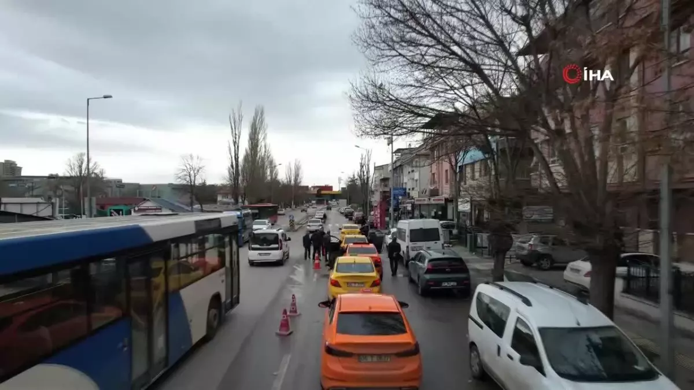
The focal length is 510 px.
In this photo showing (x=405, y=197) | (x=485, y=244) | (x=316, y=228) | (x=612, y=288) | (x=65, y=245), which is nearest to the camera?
(x=65, y=245)

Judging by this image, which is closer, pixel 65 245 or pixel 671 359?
pixel 65 245

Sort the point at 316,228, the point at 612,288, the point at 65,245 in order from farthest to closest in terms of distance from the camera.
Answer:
1. the point at 316,228
2. the point at 612,288
3. the point at 65,245

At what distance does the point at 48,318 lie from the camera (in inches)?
198

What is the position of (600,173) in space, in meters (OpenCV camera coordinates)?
(4.93, -0.43, 9.95)

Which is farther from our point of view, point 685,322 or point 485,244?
point 485,244

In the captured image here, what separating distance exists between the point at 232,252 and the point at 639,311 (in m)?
10.7

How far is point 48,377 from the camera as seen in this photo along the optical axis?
4.93 m

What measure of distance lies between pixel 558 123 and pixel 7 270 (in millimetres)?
9384

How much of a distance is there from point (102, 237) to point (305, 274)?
52.9 ft

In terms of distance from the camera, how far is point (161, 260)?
789 centimetres

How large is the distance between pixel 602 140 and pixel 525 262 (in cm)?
1696

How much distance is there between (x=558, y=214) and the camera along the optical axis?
35.2ft

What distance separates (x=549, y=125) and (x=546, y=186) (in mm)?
2261

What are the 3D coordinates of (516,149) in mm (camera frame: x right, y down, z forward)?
(5783, -1537, 17391)

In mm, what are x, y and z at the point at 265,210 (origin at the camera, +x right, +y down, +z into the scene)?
(-9835, 1807, 61344)

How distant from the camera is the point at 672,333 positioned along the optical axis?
794cm

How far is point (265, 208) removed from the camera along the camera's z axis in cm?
6138

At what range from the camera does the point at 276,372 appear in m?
8.41

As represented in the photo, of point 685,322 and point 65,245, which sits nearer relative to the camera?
point 65,245

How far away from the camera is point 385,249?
36.4m

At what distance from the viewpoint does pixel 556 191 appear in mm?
10578

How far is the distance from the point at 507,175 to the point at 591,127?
6.84 meters
